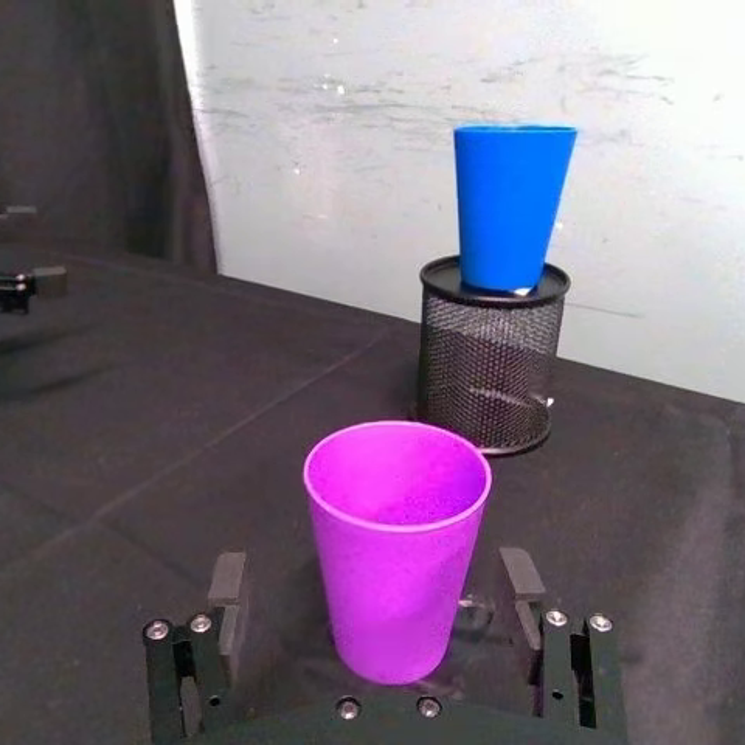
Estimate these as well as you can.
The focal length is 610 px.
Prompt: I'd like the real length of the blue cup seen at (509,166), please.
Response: roughly 8cm

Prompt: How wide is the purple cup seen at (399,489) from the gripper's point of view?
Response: roughly 5cm

